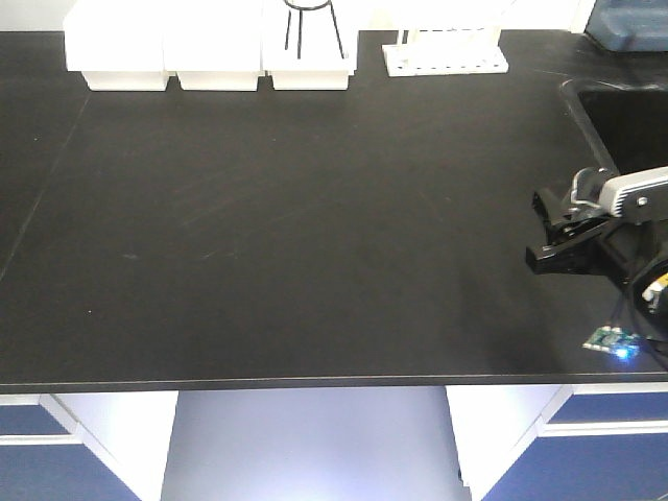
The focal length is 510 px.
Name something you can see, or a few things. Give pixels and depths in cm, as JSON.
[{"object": "black wire tripod stand", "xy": [300, 21], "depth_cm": 100.5}, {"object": "blue plastic container", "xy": [618, 25], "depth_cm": 96.3}, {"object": "white test tube rack", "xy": [468, 50], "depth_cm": 94.3}]
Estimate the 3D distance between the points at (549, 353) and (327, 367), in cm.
25.2
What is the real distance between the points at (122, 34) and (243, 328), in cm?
72.5
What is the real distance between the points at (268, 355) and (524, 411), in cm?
47.1
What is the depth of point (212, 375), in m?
0.560
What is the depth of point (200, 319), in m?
0.602
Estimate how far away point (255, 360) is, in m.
0.570
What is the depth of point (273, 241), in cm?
67.9
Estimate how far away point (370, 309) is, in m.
0.615
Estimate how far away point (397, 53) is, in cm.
95.6
